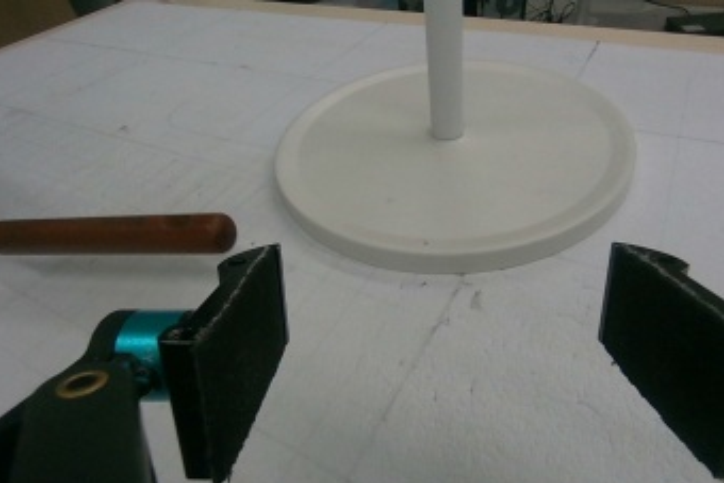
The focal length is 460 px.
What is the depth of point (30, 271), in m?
0.241
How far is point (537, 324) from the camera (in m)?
0.187
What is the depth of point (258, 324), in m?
0.087
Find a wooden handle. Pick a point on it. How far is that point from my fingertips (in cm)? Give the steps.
Where the fingertips would meet: pixel (432, 281), depth: about 11.2 cm
Wooden handle: pixel (165, 232), depth: about 19.9 cm
Forward = object depth - fingertip depth = 19.9 - 11.2 = 8.7 cm
Right of the fingertips: about -10.8 cm
Down from the fingertips: about -1.6 cm
Total distance = sqrt(forward^2 + right^2 + down^2) = sqrt(8.7^2 + (-10.8)^2 + (-1.6)^2) = 14.0 cm
